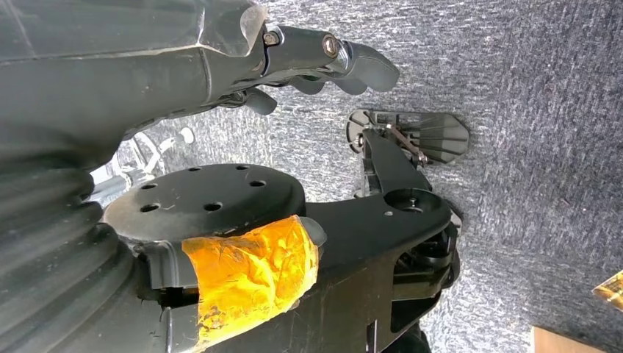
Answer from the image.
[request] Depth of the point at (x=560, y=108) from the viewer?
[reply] about 18.6 in
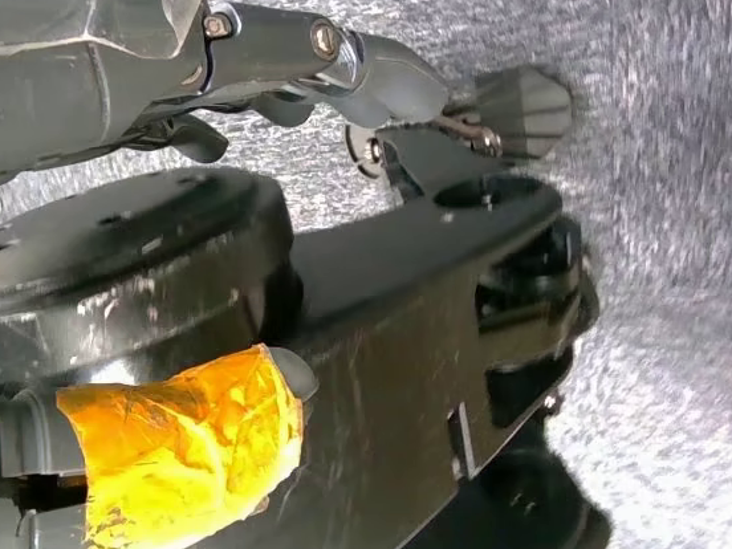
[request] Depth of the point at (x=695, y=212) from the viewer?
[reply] about 22.8 in
